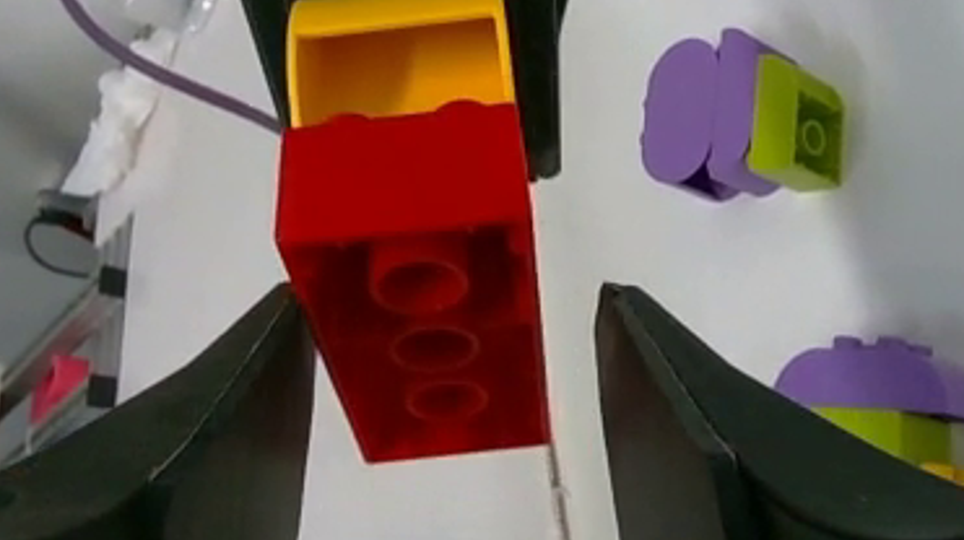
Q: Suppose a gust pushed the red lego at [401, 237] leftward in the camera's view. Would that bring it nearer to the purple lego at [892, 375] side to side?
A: no
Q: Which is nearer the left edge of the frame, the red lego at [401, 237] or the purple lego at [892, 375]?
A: the red lego
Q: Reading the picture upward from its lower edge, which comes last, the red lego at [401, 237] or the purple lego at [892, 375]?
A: the red lego
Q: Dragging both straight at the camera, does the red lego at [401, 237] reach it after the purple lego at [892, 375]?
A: no
